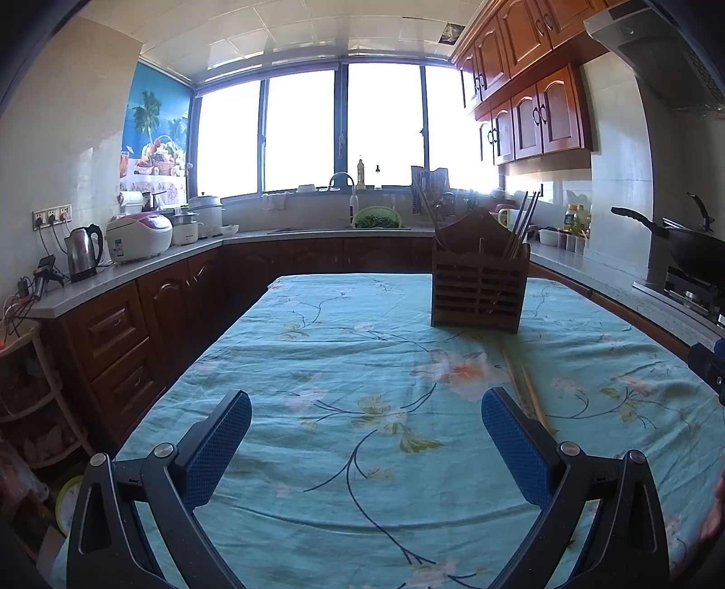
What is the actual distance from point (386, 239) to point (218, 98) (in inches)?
83.16

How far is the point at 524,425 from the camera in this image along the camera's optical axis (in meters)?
0.078

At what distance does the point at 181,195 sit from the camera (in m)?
1.924

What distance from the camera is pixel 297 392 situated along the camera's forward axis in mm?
300

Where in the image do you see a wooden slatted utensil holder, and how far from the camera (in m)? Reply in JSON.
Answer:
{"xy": [479, 290], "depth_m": 0.426}

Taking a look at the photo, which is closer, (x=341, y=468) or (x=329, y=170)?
(x=341, y=468)

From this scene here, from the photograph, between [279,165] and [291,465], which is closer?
[291,465]

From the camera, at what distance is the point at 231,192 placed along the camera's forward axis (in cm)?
204.3

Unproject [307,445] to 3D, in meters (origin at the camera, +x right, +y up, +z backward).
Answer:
(-0.050, -0.121, -0.227)

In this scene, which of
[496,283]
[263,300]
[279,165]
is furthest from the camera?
[279,165]

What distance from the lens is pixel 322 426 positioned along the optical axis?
0.824ft

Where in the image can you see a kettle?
[84,252]

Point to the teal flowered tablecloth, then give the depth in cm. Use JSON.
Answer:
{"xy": [363, 363], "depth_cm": 35.8}

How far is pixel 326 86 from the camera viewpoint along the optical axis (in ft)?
5.706

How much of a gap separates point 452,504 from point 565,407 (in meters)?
0.181

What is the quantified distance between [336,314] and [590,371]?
433 millimetres

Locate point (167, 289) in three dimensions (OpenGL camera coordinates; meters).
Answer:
(-0.874, 0.084, -1.039)

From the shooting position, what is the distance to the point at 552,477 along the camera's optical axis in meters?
0.055

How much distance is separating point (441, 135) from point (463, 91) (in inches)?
19.07

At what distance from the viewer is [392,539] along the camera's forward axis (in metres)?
0.141
